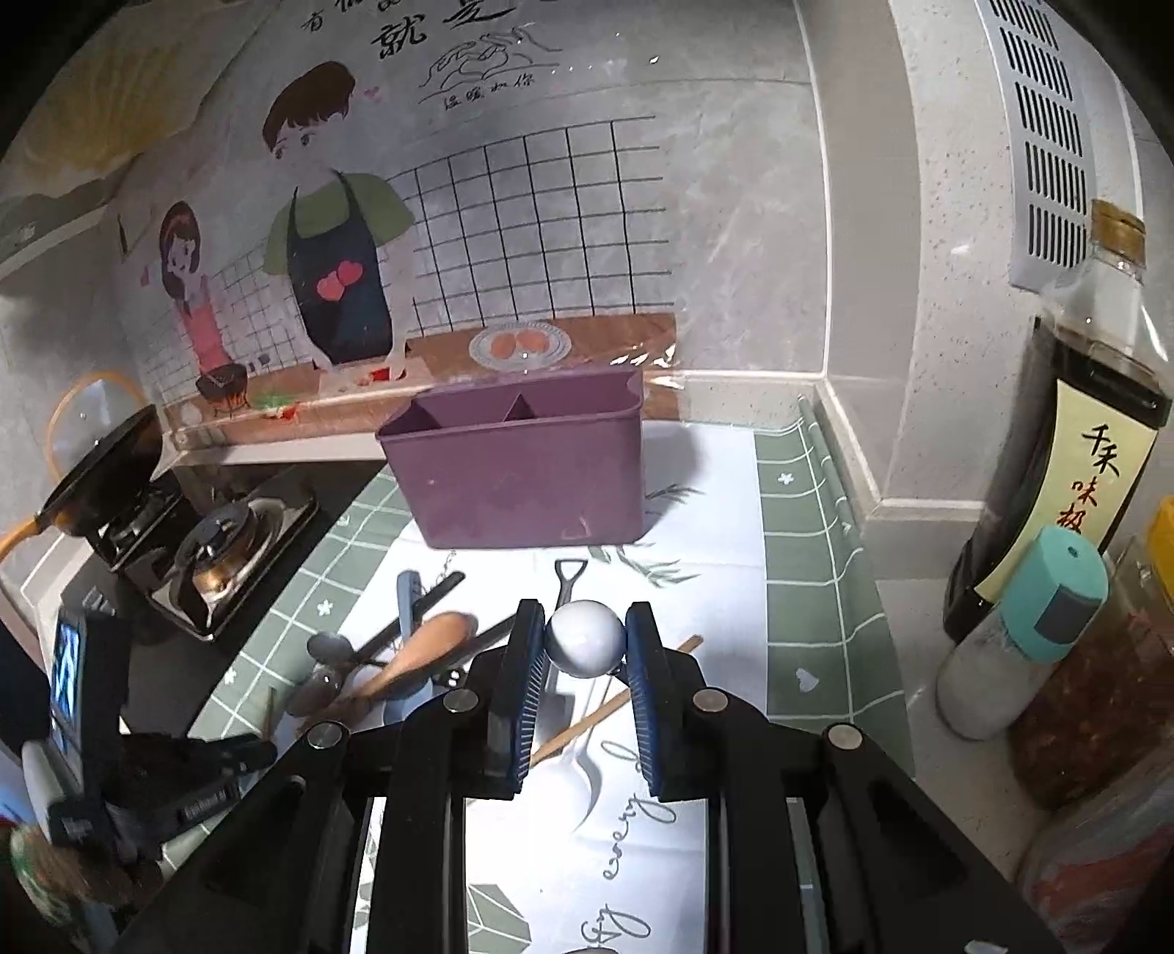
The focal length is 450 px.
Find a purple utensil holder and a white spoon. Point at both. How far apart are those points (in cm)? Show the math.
Purple utensil holder: pixel (518, 470), depth: about 29.7 cm
White spoon: pixel (565, 792), depth: about 19.2 cm
Difference in the image plane: about 16.9 cm
Depth difference = 29.7 - 19.2 = 10.5 cm
Straight-line distance = sqrt(difference in the image plane^2 + depth difference^2) = sqrt(16.9^2 + 10.5^2) = 19.9 cm
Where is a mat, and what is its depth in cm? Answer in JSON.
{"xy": [808, 588], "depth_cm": 26.7}
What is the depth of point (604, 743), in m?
0.212
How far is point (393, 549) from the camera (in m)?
0.362
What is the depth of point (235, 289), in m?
0.481
